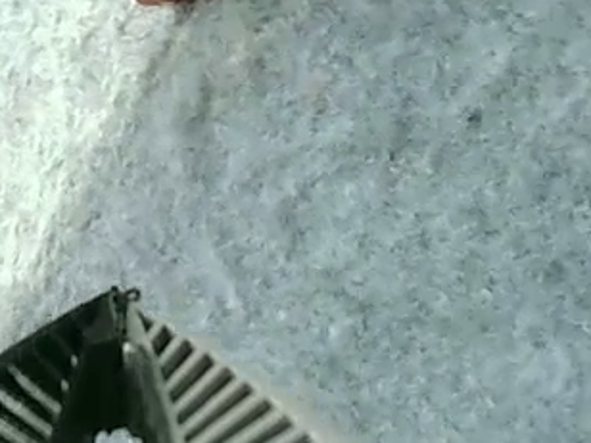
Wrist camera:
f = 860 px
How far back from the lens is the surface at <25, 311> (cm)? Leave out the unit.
23.0
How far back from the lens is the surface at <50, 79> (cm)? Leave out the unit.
22.2
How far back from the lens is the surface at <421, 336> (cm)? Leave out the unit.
19.4
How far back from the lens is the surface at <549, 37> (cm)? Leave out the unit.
18.1
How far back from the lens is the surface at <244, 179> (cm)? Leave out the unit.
20.5
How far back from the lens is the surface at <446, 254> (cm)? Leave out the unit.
19.1
